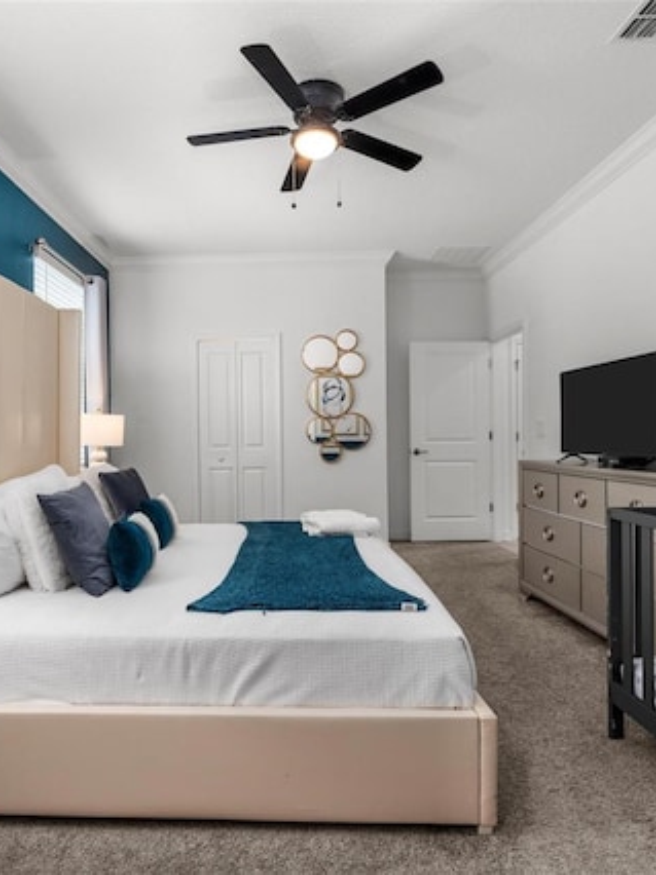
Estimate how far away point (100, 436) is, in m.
3.994
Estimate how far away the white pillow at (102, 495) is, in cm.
320.9
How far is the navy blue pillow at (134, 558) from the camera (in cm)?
204.5
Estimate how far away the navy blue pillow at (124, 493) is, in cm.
314.1
